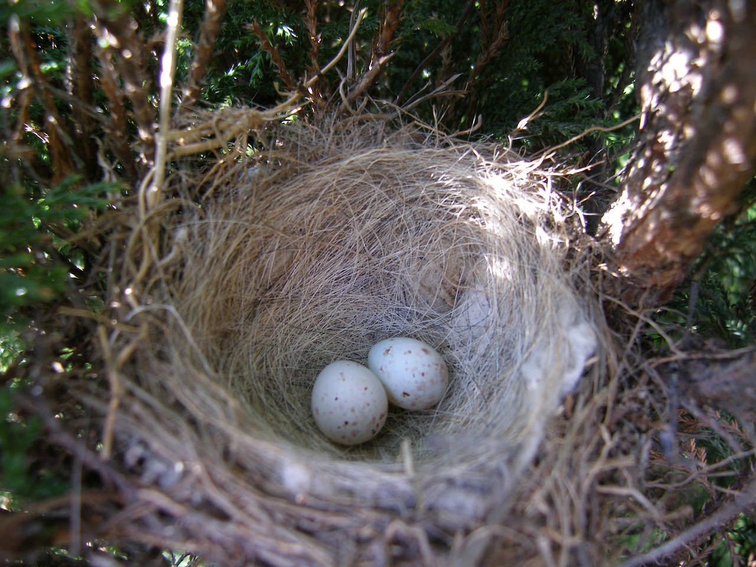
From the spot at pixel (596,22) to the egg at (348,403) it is 87 mm.
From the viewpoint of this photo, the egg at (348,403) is 93 mm away.
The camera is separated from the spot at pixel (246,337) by 99 mm.
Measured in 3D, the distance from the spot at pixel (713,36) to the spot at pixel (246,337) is 83 mm.
